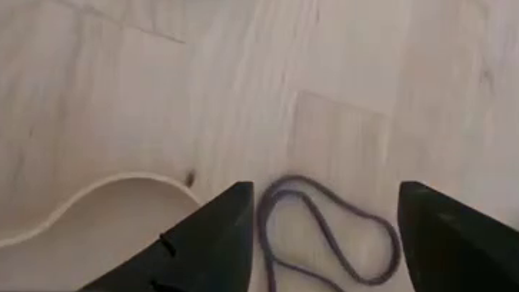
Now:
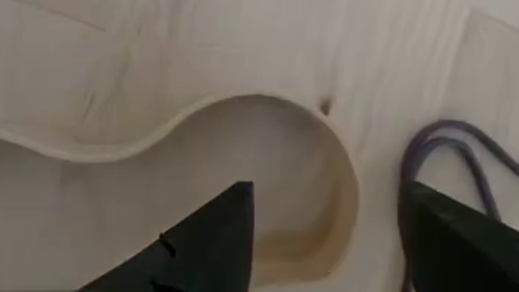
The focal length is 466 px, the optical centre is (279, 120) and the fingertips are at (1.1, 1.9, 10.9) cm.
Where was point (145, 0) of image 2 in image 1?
[34, 110]
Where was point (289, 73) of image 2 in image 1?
[158, 157]
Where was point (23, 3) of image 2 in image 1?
out of view
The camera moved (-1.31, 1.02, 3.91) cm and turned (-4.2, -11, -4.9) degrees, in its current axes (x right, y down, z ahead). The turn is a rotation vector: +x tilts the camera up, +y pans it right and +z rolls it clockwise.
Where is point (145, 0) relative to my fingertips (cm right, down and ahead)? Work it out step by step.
Same point in image 1: (34, 110)
Lens distortion: small
Without the rotation = (34, 110) rotated by (4.2, 11, 4.9) degrees = (141, 62)
Disparity in y = 62 - 0 = 62 px
Pixels from centre = 62 - 120 = -58 px
Depth = (focal length * move down - pixels from centre * move ahead) / disparity = (466 * 1.02 - (-58) * 3.91) / 62 = (475.32 - (-226.78)) / 62 = 702.1 / 62 = 11.3 cm
Right of the camera = (x - centre x) * depth / focal length = (145 - 279) * 11.3 / 466 = -3.2 cm
Down from the camera = (y - centre y) * depth / focal length = (0 - 120) * 11.3 / 466 = -2.9 cm
From the fingertips = (right, down, depth) - fingertips = (-3.2, -2.9, 11.3) - (1.1, 1.9, 10.9) = (-4.3, -4.8, 0.4) cm
If I closed now, would that point be between the fingertips? no
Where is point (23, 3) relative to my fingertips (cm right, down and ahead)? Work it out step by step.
Same point in image 1: out of view, so can't triangulate
Depth by eye: about 10.6 cm
Right of the camera = (x - centre x) * depth / focal length = (23 - 279) * 10.6 / 466 = -5.8 cm
Down from the camera = (y - centre y) * depth / focal length = (3 - 120) * 10.6 / 466 = -2.7 cm
From the fingertips = (right, down, depth) - fingertips = (-5.8, -2.7, 10.6) - (1.1, 1.9, 10.9) = (-6.9, -4.6, -0.3) cm
If I closed now, would that point be between the fingertips? no
